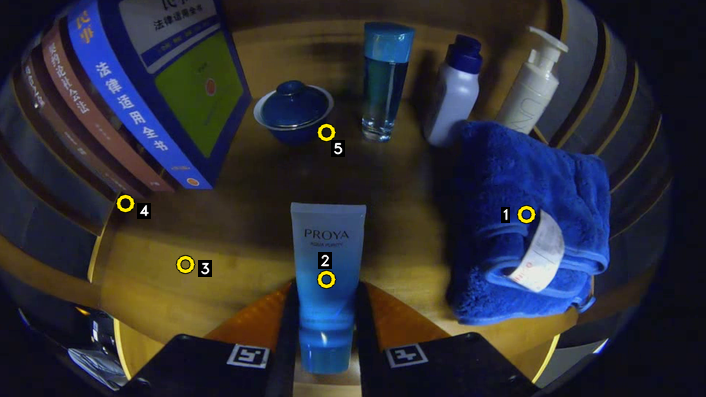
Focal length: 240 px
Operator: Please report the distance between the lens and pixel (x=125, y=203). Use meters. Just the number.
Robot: 0.178
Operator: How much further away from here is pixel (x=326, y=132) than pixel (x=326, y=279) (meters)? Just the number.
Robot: 0.120
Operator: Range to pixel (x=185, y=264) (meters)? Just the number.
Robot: 0.157
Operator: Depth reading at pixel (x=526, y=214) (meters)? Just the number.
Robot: 0.110
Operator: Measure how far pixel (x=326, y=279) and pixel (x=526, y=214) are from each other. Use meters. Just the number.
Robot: 0.118
